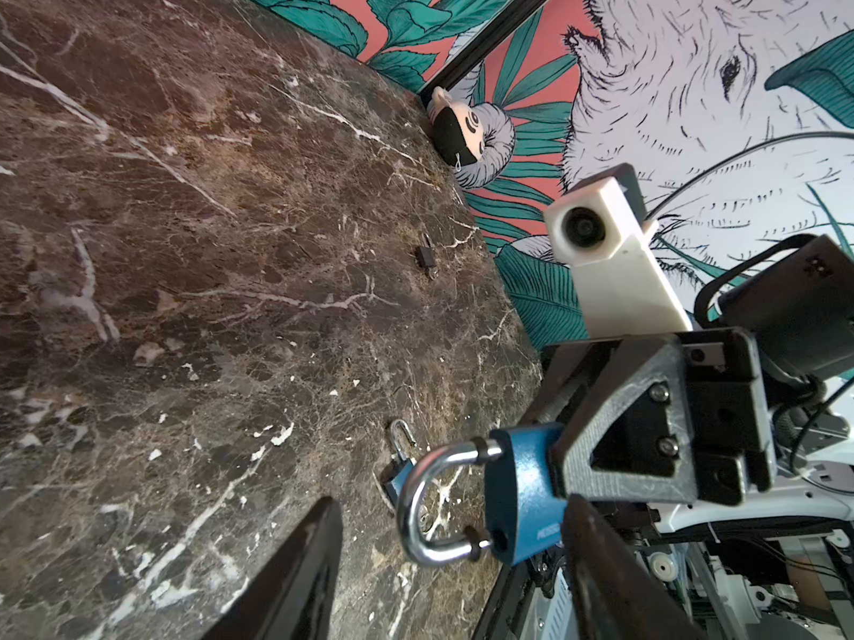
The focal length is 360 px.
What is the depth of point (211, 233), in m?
0.29
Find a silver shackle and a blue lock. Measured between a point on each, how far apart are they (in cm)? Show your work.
Silver shackle: at (471, 452), depth ≈ 10.8 cm
Blue lock: at (524, 510), depth ≈ 11.3 cm
Difference across the image ≈ 2.6 cm
Depth difference = 11.3 - 10.8 = 0.5 cm
Total distance = sqrt(difference across the image^2 + depth difference^2) = sqrt(2.6^2 + 0.5^2) = 2.6 cm
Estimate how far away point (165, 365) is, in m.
0.23
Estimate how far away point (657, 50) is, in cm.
62.8
